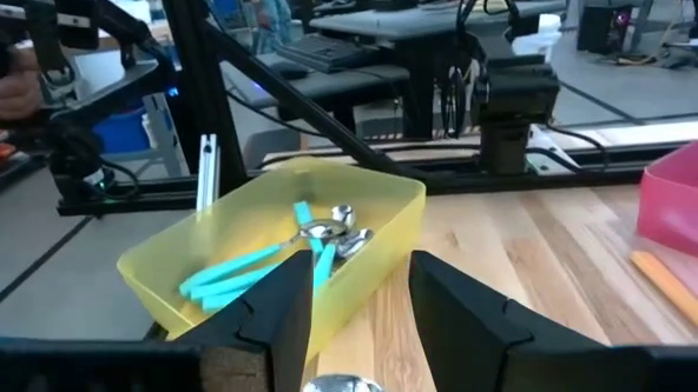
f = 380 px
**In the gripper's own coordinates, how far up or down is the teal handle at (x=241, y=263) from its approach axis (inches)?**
5.8 inches down.

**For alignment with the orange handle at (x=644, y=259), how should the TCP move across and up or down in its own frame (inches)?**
10.7 inches to the right / 4.4 inches down.

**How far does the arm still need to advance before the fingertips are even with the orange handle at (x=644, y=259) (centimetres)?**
20.3 centimetres.

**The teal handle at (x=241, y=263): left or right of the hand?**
Left.

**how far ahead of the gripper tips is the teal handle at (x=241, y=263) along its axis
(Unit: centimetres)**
26.0 centimetres.

